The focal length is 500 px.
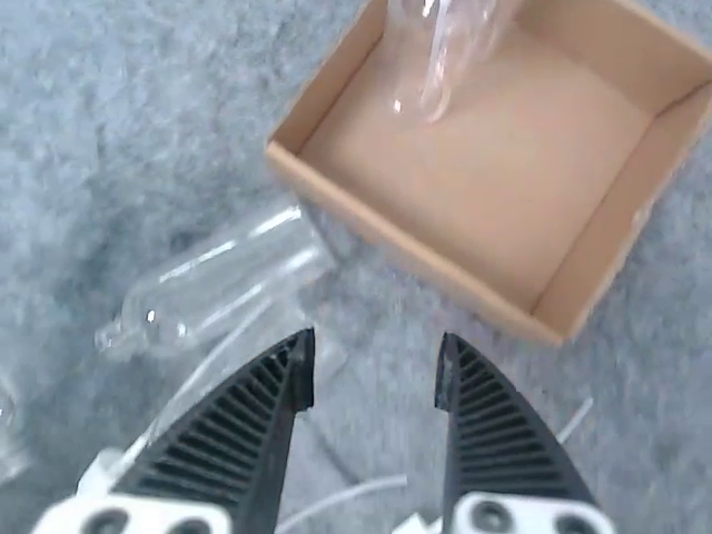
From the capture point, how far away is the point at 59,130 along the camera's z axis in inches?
10.97

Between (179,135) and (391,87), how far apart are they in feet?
0.40

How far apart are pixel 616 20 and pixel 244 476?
27.1 cm

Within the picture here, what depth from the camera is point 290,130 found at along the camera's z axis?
0.820 feet

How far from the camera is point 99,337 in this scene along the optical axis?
0.26 metres

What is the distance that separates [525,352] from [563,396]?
3.1cm

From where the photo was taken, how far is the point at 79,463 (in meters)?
0.25

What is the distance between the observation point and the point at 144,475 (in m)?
0.08

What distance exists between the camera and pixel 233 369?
0.868ft

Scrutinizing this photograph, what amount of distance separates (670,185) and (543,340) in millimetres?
143

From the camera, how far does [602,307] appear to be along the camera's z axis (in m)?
0.28

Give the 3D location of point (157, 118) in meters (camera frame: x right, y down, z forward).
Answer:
(-0.118, -0.084, 0.283)

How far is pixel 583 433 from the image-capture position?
0.27m

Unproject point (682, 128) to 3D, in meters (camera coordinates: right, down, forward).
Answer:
(0.158, -0.070, 0.252)

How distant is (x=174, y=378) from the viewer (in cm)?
26.2

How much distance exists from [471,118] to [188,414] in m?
0.24

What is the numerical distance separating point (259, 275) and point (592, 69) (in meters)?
0.22

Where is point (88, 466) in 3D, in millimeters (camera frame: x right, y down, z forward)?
(-141, 100, 254)
